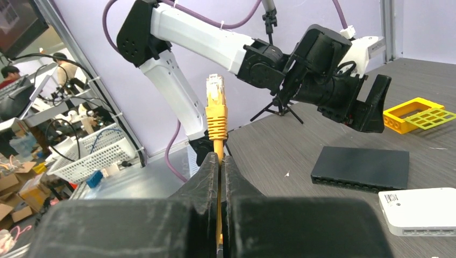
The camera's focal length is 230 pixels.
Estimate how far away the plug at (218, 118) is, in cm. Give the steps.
Physical span ≈ 1.3 cm
Edge pixels: (207, 119), (227, 118)
Apparent span = √((227 - 207)² + (119 - 118)²) = 20 px
Depth = focal length × physical span / apparent span = 230 × 1.3 / 20 = 14.9 cm
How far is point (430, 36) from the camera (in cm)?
72.8
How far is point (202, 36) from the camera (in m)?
0.389
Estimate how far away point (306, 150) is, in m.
0.583
